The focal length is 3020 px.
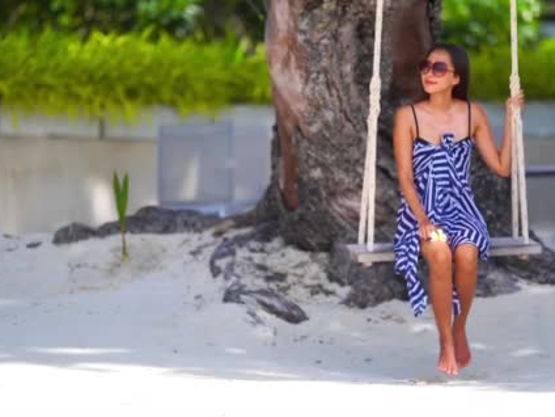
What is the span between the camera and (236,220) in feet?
59.8

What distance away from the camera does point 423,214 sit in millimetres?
13122

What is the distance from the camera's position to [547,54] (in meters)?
26.9

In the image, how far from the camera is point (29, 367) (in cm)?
1214

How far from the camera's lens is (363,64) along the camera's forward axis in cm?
1612

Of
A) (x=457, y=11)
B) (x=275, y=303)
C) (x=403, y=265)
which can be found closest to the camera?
(x=403, y=265)

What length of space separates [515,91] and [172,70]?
11.7 meters

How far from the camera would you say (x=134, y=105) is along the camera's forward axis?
2495 centimetres

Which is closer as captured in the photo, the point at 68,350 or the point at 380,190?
the point at 68,350

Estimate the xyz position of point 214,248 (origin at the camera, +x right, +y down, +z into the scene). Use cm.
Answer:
(-37, 23, 1769)

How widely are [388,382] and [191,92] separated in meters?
12.5

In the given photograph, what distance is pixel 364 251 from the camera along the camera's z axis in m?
13.0

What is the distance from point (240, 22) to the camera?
32.1 meters

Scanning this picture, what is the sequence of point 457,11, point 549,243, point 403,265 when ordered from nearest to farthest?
point 403,265, point 549,243, point 457,11

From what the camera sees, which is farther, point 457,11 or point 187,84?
point 457,11

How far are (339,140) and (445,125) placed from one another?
97.9 inches

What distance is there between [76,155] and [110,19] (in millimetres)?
7614

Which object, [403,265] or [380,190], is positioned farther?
[380,190]

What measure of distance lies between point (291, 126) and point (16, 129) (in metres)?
8.05

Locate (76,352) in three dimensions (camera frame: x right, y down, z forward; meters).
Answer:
(-0.90, 0.64, 13.57)

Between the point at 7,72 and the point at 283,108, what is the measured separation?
7699 millimetres

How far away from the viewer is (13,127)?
24201mm

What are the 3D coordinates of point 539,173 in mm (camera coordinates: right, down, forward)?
(2129, -281, 24502)
